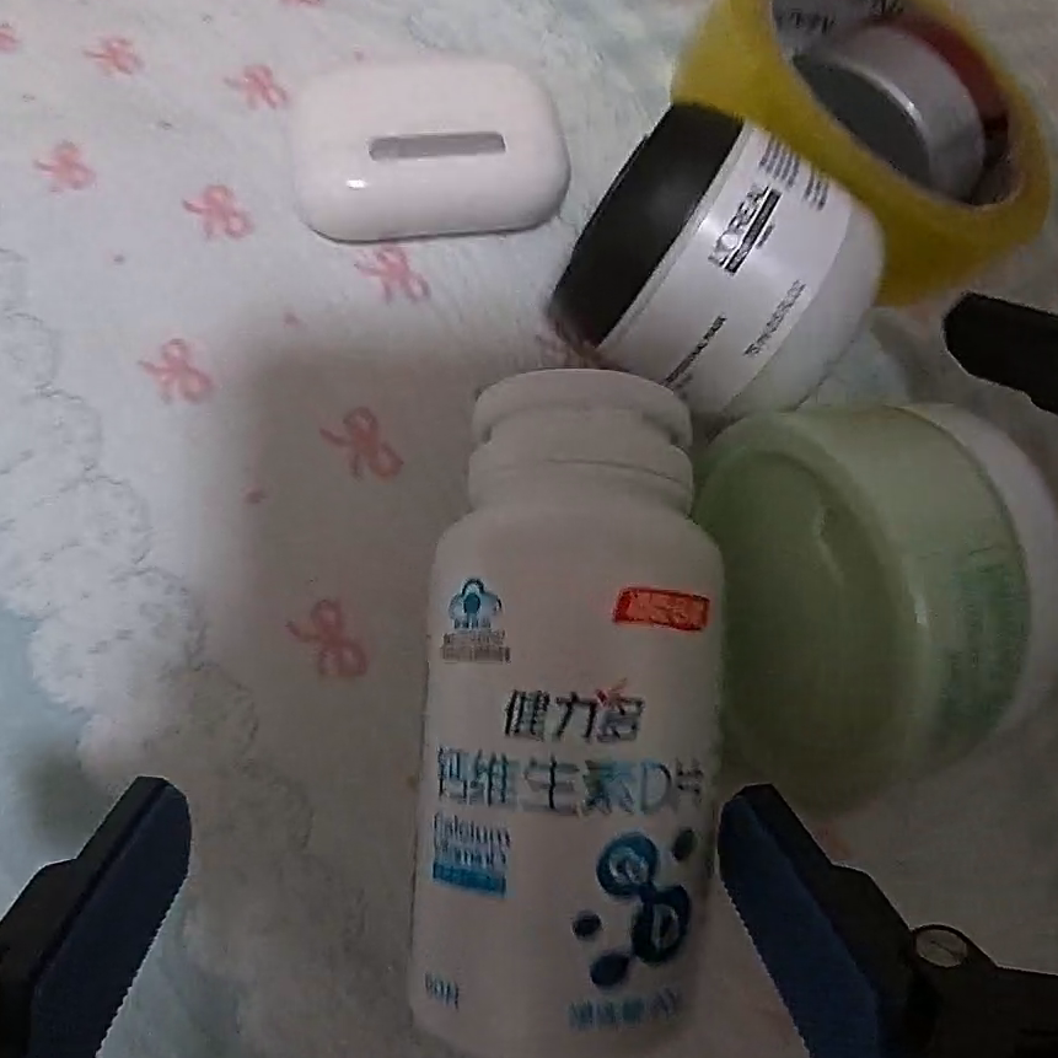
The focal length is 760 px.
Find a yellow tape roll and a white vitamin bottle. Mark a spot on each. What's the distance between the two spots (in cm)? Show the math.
Yellow tape roll: pixel (932, 250), depth ≈ 12.0 cm
White vitamin bottle: pixel (576, 587), depth ≈ 9.6 cm
Offset across the image ≈ 10.7 cm
Depth offset = 12.0 − 9.6 = 2.4 cm
Total distance = √(offset across the image² + depth offset²) = √(10.7² + 2.4²) = 11.0 cm
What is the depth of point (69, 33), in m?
0.140
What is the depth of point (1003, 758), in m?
0.155
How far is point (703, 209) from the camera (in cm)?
9.5
